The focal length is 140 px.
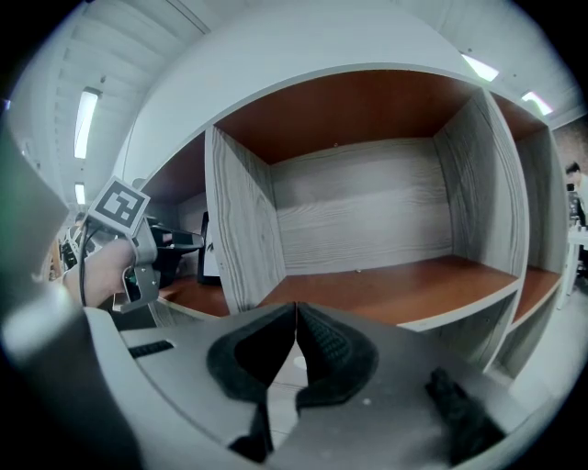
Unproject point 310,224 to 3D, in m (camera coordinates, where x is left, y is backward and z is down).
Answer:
(-0.021, -0.225, -0.017)

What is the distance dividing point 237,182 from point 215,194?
0.039 metres

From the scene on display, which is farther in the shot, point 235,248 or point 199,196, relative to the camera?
point 199,196

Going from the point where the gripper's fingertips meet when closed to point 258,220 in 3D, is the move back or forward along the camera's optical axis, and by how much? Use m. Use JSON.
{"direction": "forward", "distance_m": 0.073}

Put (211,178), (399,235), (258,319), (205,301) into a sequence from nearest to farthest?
(258,319), (211,178), (205,301), (399,235)

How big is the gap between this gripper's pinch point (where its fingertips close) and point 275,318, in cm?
2.7

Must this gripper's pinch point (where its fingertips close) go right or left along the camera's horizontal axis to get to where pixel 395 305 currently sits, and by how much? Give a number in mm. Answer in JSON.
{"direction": "right", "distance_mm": 95}

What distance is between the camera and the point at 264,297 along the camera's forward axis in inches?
6.47

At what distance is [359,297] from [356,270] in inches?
3.26

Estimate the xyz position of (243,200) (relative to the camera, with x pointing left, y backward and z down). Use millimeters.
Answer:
(63, -152, -40)

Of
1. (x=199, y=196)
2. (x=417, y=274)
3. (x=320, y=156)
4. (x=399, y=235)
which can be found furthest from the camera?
(x=199, y=196)

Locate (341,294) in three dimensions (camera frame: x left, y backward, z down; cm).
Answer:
(-5.0, -14.7, 6.8)

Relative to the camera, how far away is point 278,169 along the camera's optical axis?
232 mm

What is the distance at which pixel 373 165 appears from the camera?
0.616ft

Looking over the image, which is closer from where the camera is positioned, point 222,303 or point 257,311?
point 257,311

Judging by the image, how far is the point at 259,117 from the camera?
0.116 meters

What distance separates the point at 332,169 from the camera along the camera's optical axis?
20.7 centimetres

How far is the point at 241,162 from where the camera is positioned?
6.05 inches

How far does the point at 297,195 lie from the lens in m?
0.227

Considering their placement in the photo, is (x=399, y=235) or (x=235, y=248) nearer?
(x=235, y=248)

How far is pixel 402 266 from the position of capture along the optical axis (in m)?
0.177

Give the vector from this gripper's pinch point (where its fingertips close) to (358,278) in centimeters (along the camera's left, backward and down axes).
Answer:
(-9.2, -7.1, 0.8)

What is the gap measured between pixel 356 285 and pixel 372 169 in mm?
174

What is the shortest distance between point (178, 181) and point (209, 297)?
0.214 m

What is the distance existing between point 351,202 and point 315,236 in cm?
7.8

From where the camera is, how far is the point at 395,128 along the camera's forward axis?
5.75 inches
